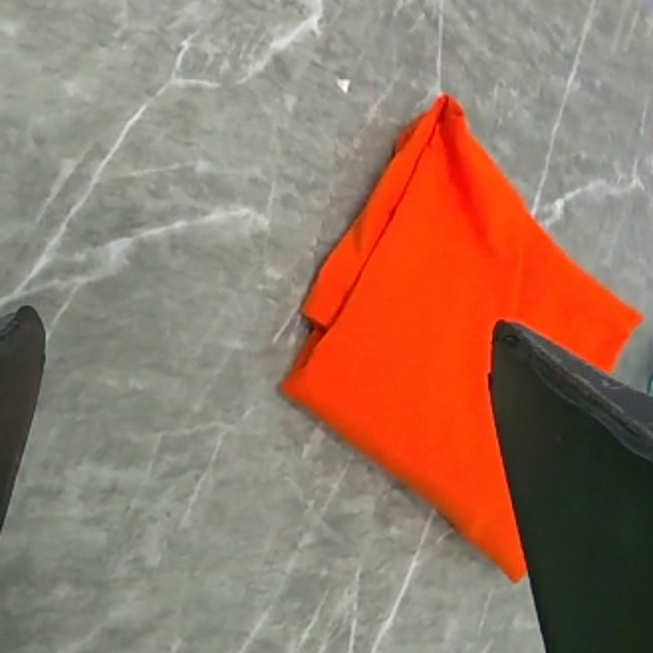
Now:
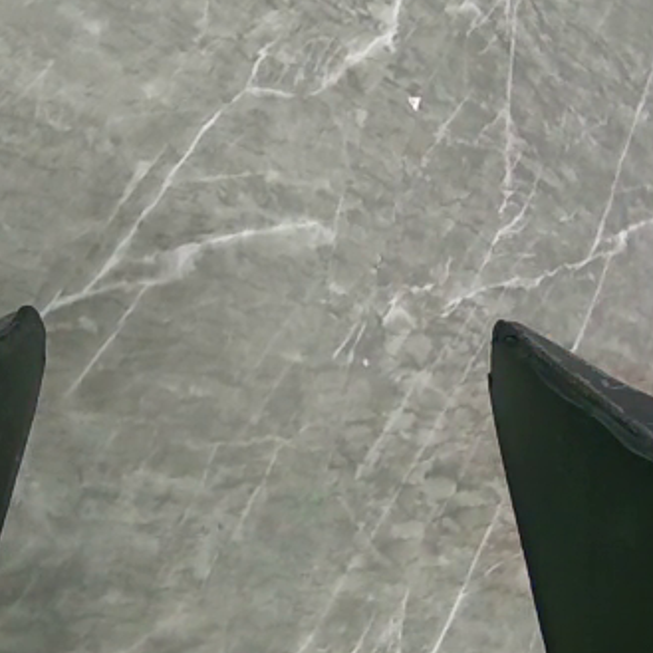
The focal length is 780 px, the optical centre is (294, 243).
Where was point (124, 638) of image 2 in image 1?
[76, 630]
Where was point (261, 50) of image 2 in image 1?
[184, 41]
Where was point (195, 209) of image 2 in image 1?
[125, 204]
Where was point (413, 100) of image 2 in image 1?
[342, 82]
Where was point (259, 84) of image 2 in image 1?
[183, 75]
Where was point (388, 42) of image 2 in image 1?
[313, 26]
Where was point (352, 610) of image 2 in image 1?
[306, 585]
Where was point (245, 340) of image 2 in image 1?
[183, 330]
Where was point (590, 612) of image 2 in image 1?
on the gripper
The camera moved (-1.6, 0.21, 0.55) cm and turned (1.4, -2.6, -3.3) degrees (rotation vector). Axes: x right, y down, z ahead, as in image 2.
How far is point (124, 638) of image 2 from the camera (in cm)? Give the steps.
Match in image 1: (76, 630)
Lens distortion: small
Without the rotation = (76, 630) rotated by (-1.4, 2.6, 3.3) degrees = (89, 637)
Parallax in x = 89 − 124 = -35 px
Pixels from centre = 89 − 294 = -205 px
Depth = (focal length × move right − pixels from centre × move ahead) / parallax = (780 × (-1.6) − (-205) × 0.55) / (-35) = (-1248 − (-112.75)) / (-35) = -1135.25 / (-35) = 32.4 cm
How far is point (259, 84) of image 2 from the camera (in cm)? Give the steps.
Match in image 1: (183, 75)
Lens distortion: small
Without the rotation = (183, 75) rotated by (-1.4, 2.6, 3.3) degrees = (229, 91)
Parallax in x = 229 − 259 = -30 px
Pixels from centre = 229 − 294 = -65 px
Depth = (focal length × move right − pixels from centre × move ahead) / parallax = (780 × (-1.6) − (-65) × 0.55) / (-30) = (-1248 − (-35.75)) / (-30) = -1212.25 / (-30) = 40.4 cm
